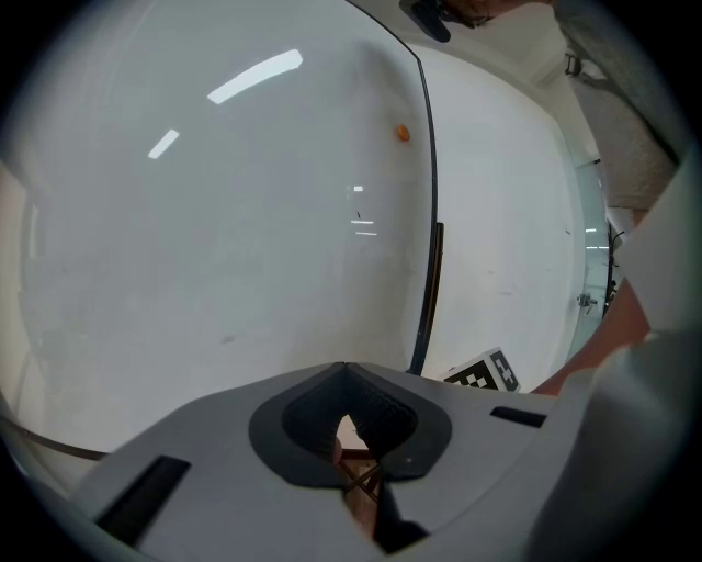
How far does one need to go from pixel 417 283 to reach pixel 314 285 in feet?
0.67

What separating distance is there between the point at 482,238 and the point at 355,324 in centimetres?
66.3

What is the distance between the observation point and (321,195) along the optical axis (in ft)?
0.52

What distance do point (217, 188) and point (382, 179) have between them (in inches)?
7.66

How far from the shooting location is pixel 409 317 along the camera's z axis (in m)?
0.29

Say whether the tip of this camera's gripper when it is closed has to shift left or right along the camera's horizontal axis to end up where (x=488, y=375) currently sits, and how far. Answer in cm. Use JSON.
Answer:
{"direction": "right", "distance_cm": 14.1}

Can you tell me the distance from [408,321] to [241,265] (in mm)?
274

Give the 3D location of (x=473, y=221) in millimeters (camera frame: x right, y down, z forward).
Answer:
(491, -241, 549)

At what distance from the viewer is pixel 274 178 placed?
0.13 m

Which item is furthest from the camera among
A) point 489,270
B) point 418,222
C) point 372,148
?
point 489,270

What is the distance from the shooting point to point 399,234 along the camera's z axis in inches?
9.47

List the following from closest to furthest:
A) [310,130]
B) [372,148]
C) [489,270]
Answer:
[310,130] < [372,148] < [489,270]

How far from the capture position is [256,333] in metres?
0.14

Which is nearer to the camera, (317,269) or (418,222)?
(317,269)

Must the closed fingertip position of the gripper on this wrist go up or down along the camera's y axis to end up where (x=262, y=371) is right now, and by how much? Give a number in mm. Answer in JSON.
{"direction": "down", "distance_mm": 36}

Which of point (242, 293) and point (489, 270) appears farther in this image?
point (489, 270)

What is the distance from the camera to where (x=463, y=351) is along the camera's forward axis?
1.993 feet

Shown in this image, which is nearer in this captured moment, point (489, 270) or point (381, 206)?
point (381, 206)

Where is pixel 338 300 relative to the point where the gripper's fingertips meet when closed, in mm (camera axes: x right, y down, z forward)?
(-21, -32, 78)

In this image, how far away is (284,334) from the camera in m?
0.15

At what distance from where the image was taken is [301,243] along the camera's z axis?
0.15m

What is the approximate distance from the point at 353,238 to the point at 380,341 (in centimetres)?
16.1

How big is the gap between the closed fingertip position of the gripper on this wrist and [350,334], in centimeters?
9.8

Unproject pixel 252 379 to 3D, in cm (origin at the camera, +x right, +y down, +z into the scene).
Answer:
(-9.6, 9.6, 13.5)

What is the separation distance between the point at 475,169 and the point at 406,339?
0.75 meters

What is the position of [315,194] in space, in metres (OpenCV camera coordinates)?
(-0.035, -0.087, 0.153)

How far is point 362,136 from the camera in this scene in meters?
0.17
